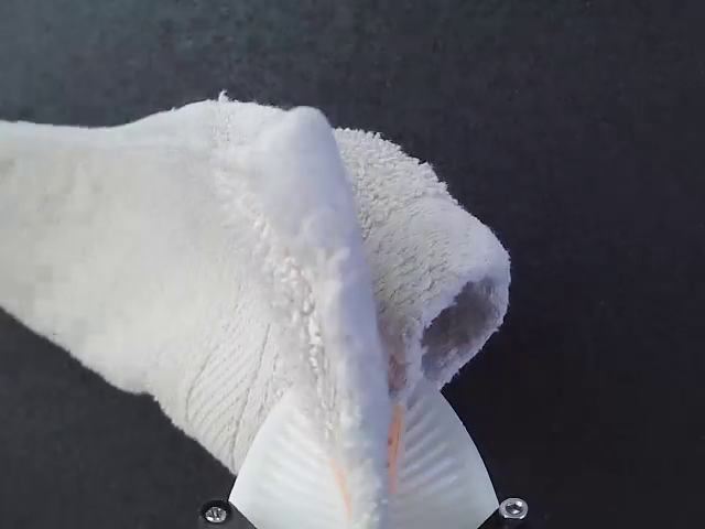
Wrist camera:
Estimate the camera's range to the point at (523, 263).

Somewhere near 19.0 cm.

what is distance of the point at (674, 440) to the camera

16.4 cm from the camera.

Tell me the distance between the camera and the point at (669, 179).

17.2 cm, roughly.

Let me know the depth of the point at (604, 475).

17.0 cm, roughly.

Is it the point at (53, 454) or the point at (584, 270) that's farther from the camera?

The farther one is the point at (53, 454).

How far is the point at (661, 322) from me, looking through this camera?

The camera is 17.1 cm from the point at (661, 322).

